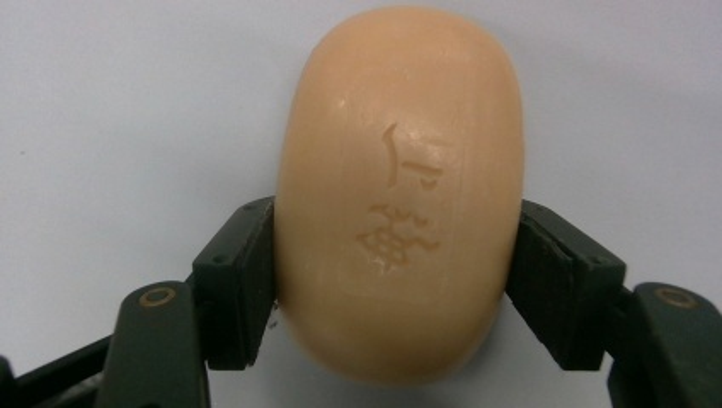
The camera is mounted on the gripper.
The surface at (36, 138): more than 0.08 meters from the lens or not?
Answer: yes
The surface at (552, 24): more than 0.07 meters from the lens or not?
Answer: yes
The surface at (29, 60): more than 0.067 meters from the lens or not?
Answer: yes
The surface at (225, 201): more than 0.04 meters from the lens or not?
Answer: yes
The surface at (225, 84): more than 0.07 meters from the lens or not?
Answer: yes
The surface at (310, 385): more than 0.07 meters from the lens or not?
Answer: yes
